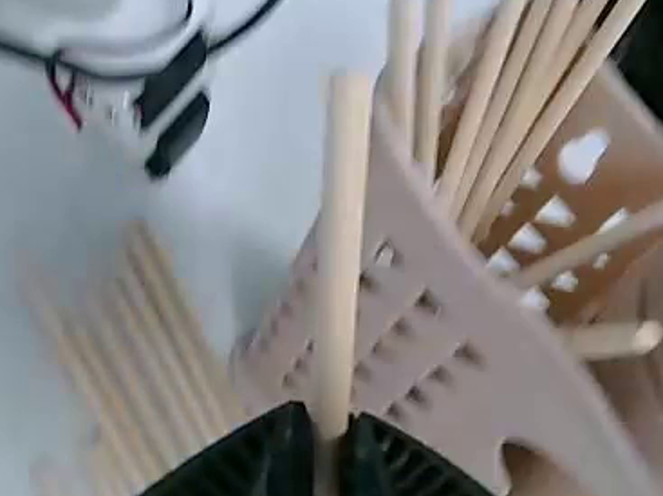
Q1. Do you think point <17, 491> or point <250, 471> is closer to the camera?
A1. point <250, 471>

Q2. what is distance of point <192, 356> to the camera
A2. roughly 32 centimetres

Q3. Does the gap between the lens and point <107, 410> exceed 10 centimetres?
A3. yep

